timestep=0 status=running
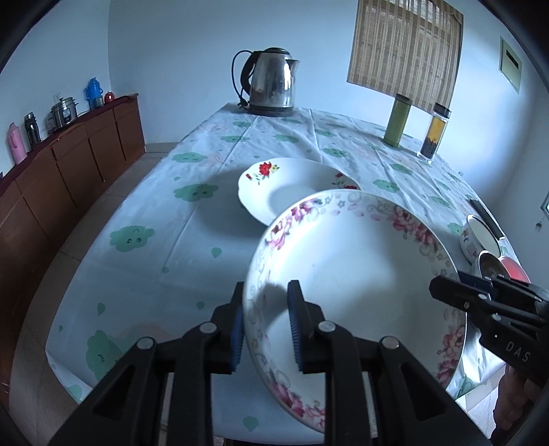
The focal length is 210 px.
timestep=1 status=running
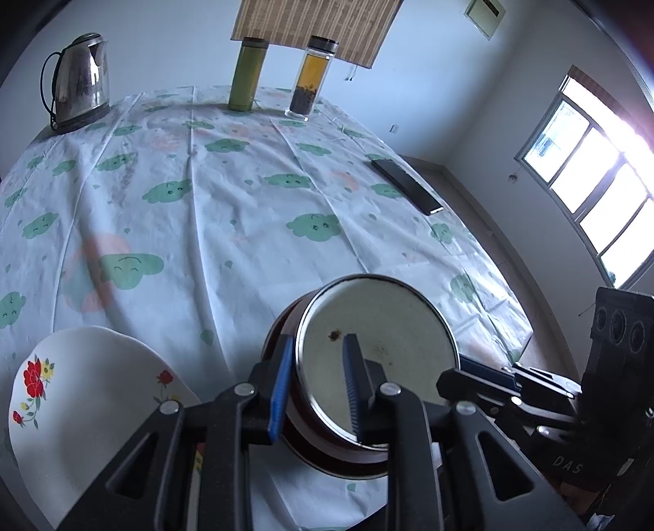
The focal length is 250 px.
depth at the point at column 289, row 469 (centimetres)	14
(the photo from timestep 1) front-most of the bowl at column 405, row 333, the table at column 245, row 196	bowl
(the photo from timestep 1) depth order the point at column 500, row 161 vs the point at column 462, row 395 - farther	point at column 500, row 161
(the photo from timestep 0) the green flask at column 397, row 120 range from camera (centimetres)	51
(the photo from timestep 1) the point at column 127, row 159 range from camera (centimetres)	26
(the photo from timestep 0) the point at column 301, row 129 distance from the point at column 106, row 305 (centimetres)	58
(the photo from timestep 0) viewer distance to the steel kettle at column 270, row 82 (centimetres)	55
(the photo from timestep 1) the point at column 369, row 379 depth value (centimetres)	9
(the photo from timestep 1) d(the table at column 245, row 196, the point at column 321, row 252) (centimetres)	12
